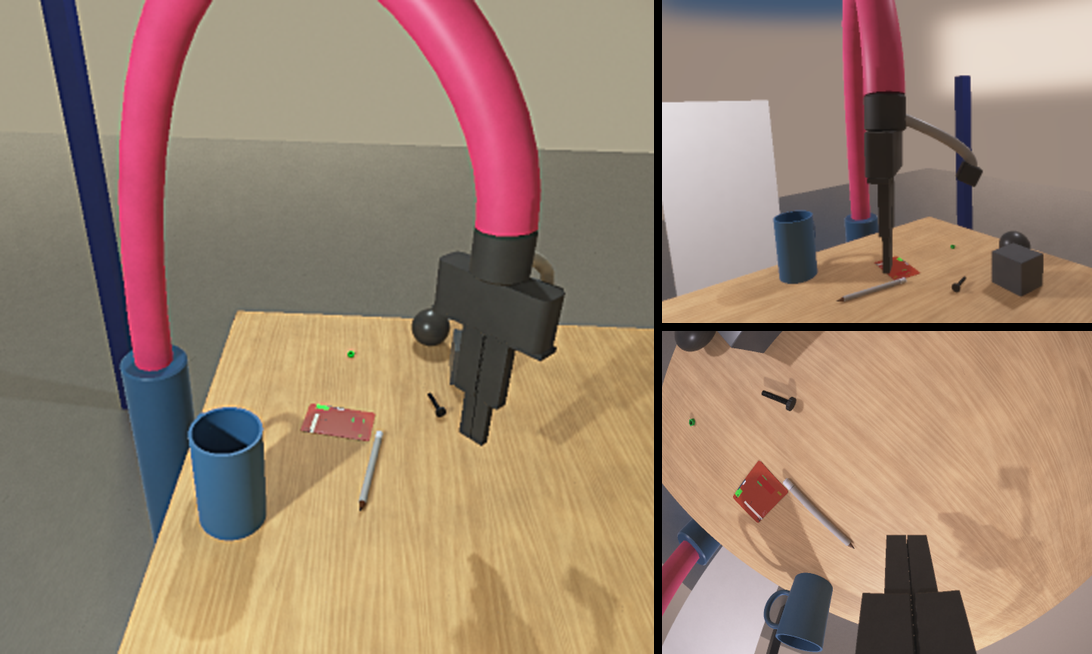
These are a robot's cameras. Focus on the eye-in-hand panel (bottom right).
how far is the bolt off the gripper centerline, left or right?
11.0 cm to the left.
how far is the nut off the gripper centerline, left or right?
28.6 cm to the left.
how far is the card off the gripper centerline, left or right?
18.1 cm to the left.
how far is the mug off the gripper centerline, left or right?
13.7 cm to the left.
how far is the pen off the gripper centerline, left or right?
10.1 cm to the left.
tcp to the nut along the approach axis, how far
7.7 cm.
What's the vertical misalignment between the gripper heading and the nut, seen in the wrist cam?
10.2 cm up.
